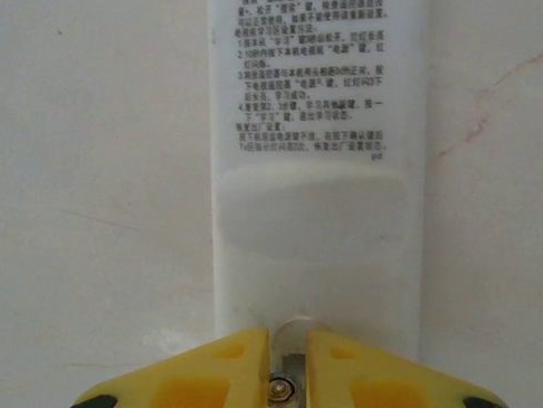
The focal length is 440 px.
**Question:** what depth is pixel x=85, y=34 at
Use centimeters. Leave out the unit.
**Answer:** 12.0

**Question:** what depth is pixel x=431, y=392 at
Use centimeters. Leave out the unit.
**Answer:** 6.5

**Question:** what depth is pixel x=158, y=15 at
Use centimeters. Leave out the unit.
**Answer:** 11.5

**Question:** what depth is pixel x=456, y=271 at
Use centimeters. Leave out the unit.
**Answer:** 10.7

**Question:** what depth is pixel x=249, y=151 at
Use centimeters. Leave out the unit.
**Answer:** 9.6

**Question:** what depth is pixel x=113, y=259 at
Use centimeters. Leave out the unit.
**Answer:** 12.8

